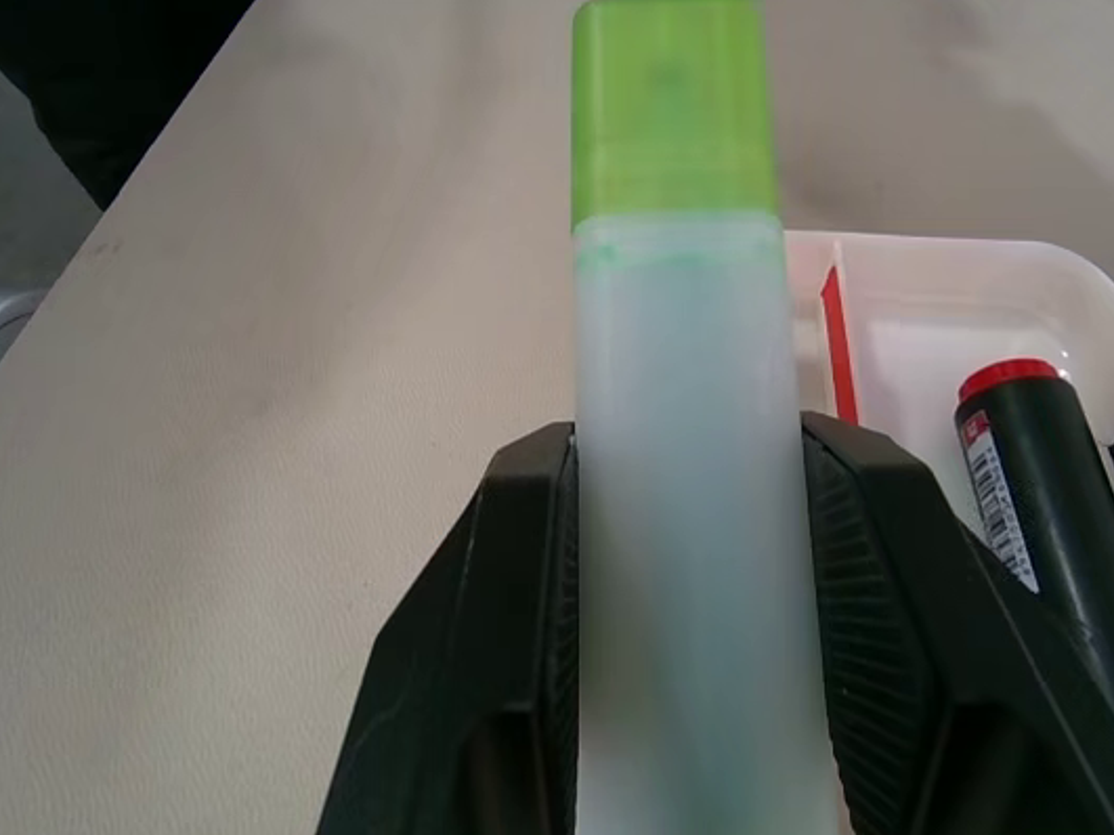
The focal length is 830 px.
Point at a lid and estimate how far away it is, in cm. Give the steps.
Location: (670, 116)
Endpoints: (572, 111), (767, 99)
Apparent size = √((767 − 572)² + (111 − 99)²) = 195 px
Actual size ≈ 2.4 cm
Distance = focal length × actual size / apparent size = 830 × 2.4 / 195 = 10.2 cm
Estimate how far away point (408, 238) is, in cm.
17.5
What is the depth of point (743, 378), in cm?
8.7
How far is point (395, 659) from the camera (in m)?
0.063
